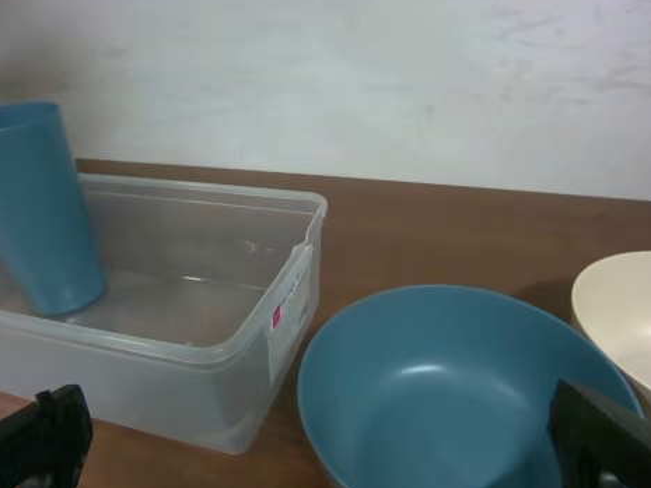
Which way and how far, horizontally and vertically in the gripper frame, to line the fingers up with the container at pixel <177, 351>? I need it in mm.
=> To center the container at pixel <177, 351> on the tool axis, the gripper moves 66 mm to the left and 72 mm down.
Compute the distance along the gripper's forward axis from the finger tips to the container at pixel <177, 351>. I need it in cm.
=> 11.0 cm or so.
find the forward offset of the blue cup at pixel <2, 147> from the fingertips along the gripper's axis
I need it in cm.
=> Approx. 24.1 cm.
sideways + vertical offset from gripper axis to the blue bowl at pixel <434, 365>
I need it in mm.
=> Aligning the claw with the blue bowl at pixel <434, 365> in the gripper frame takes 86 mm to the right and 135 mm down.
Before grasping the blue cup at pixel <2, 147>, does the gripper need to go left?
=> yes
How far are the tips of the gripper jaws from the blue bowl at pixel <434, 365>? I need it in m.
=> About 0.240 m from the blue bowl at pixel <434, 365>.
